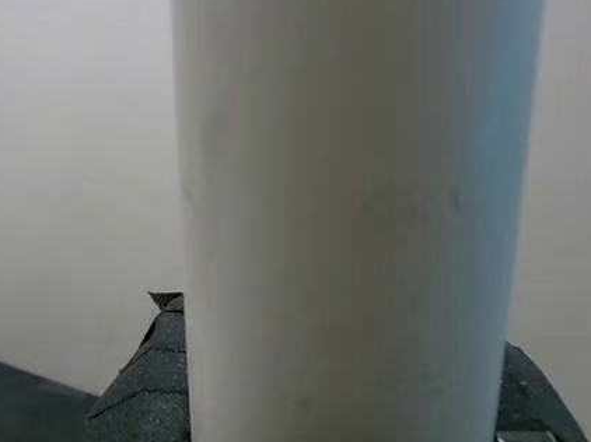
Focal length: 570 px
<question>How far off is the point at x=542, y=437 from whoever took this picture? Reply in plain English.</question>
<answer>I'd say 6.5 cm.</answer>
<question>depth from camera for the point at x=11, y=340
Reply in plain English.</question>
<answer>I'd say 78.9 cm.</answer>
<question>So how far away from us is the point at x=471, y=311 in this picture? Reply in plain English.</question>
<answer>Roughly 6.2 cm.</answer>
<question>Camera-to-point at x=385, y=133 range? Reply in plain English.</question>
<answer>Somewhere near 5.7 cm.</answer>
<question>How much distance separates the camera from the point at x=304, y=425? Reply in plain English.</question>
<answer>The camera is 5.6 cm from the point at x=304, y=425.</answer>
<question>Does the gap between the lens and the point at x=380, y=109 exceed 10 cm?</question>
<answer>No.</answer>
<question>Are the camera and the point at x=306, y=283 less than 10 cm apart?</question>
<answer>Yes.</answer>
